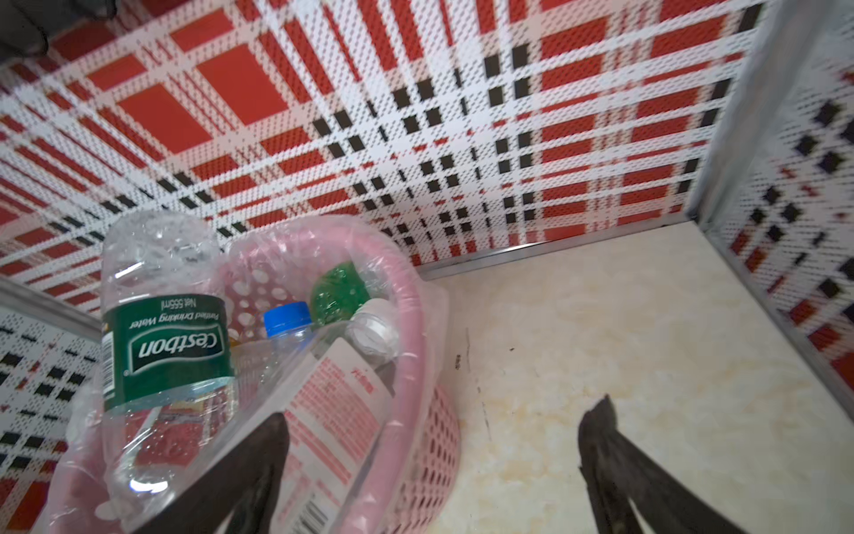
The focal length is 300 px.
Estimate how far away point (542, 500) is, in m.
0.322
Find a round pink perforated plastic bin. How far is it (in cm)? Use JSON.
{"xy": [384, 510], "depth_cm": 13.7}
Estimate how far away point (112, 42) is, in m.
0.298
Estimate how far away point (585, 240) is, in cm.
49.9
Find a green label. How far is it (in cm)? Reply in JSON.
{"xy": [164, 343], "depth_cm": 17.4}
